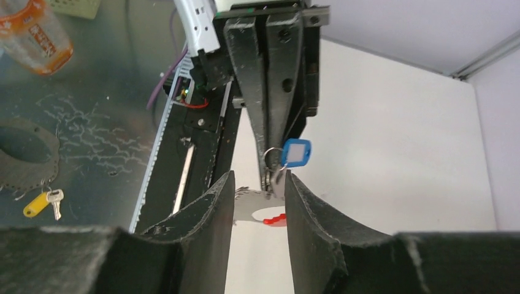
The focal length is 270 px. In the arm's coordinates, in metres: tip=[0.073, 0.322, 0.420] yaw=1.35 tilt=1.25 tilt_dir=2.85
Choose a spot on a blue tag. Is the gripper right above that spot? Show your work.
Blue tag: pixel (297, 147)
Spot straight below the gripper: (215, 223)
Error right in the image ≈ 0.036 m
Error up in the image ≈ 0.032 m
Image right, in the arm's axes = (cos(yaw), sin(yaw)) = (cos(1.35), sin(1.35)) = (0.219, 0.976)
Image up, in the arm's axes = (-sin(yaw), cos(yaw)) = (-0.976, 0.219)
Move = error right × image right + error up × image up = 0.036 × (0.219, 0.976) + 0.032 × (-0.976, 0.219) = (-0.023, 0.042) m
New position = tip + move = (0.073, 0.322) + (-0.023, 0.042) = (0.050, 0.364) m
Distance to move = √((-0.023)² + 0.042²) = 0.048 m
Lined up (within 0.02 m)? 0.048 ≥ 0.02, so no
